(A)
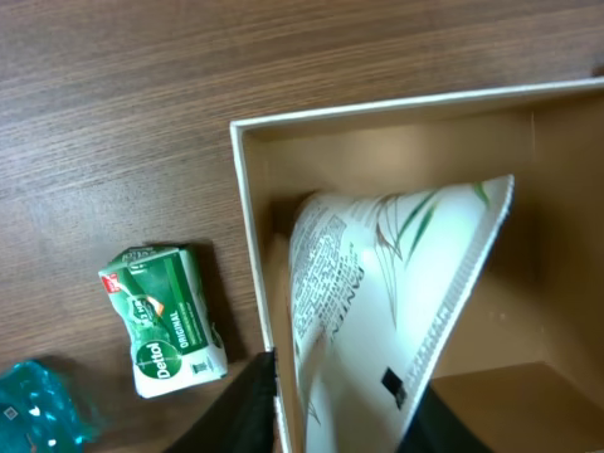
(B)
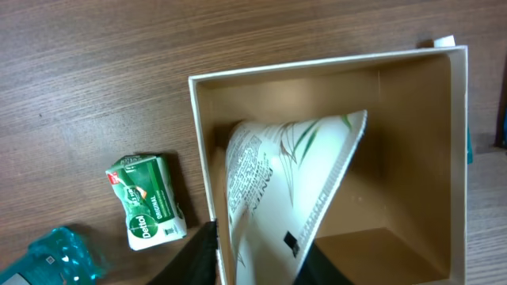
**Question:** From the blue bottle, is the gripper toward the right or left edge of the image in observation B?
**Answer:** right

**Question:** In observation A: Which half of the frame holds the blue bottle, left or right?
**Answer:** left

